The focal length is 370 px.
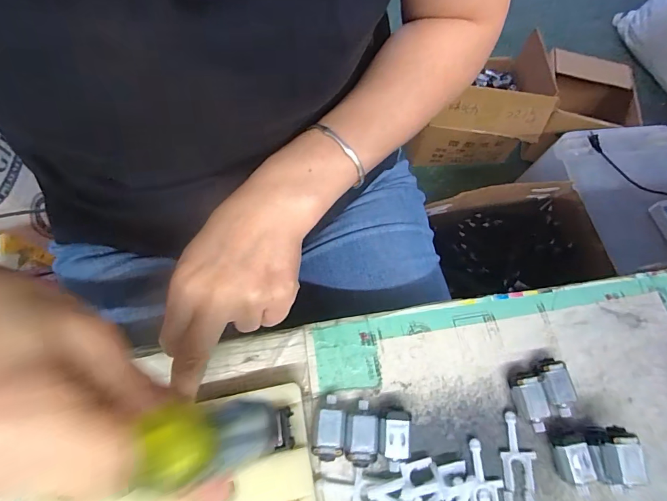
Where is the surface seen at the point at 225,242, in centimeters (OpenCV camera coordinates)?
(-6.1, -0.5, 21.4)

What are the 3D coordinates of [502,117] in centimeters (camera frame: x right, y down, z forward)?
(44.7, -35.1, 94.2)

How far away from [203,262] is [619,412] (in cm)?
27.9

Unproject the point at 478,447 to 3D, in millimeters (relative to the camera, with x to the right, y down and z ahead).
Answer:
(88, 118, 224)

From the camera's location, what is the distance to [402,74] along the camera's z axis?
0.821ft

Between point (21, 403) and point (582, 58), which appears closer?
point (21, 403)

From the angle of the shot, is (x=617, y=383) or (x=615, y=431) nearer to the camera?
(x=615, y=431)

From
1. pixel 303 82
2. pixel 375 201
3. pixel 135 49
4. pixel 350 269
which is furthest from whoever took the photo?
pixel 375 201

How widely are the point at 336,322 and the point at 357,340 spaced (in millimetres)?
19

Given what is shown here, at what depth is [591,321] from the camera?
0.26 m

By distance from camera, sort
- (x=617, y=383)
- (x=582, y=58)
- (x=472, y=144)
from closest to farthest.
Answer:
(x=617, y=383)
(x=472, y=144)
(x=582, y=58)

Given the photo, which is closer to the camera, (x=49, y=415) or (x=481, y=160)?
(x=49, y=415)

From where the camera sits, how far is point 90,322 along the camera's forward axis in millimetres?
142

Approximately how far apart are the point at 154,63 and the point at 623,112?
4.185 ft

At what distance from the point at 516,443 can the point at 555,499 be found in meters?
0.04

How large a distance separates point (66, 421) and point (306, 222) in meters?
0.15

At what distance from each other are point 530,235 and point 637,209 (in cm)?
31.3

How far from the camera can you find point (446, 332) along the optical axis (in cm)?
25.4

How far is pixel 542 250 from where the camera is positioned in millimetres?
659

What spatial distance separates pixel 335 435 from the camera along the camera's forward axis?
218 mm

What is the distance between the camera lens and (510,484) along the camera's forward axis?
0.22 metres

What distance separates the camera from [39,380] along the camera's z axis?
0.391ft

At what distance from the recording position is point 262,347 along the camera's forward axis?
250mm
